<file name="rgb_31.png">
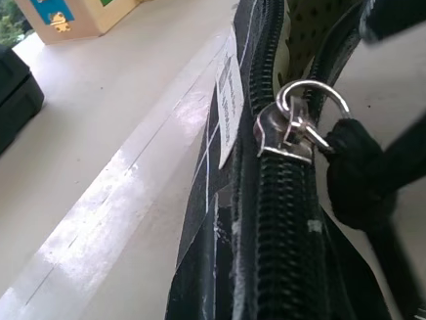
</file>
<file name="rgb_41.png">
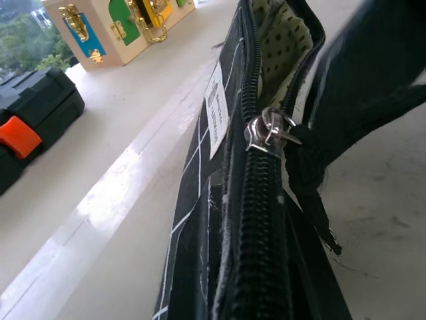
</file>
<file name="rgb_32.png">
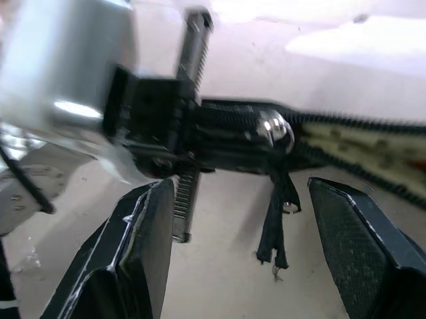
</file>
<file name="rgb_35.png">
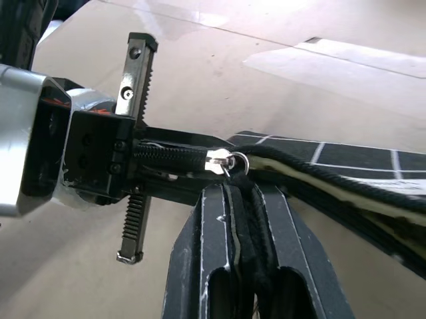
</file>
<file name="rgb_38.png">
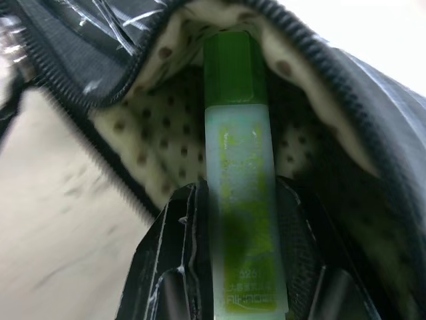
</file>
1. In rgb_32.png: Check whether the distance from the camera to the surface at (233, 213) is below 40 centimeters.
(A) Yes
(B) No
(A) Yes
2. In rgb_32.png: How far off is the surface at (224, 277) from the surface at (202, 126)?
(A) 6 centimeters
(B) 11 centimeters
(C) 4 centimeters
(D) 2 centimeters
(B) 11 centimeters
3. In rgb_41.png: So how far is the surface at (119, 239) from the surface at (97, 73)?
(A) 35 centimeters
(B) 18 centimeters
(A) 35 centimeters
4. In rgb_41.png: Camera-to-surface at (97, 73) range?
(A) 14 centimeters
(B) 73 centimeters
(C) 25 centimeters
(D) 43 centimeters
(D) 43 centimeters
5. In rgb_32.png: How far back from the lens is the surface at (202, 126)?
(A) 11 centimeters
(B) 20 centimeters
(A) 11 centimeters
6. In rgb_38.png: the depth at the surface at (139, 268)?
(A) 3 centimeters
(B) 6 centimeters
(B) 6 centimeters
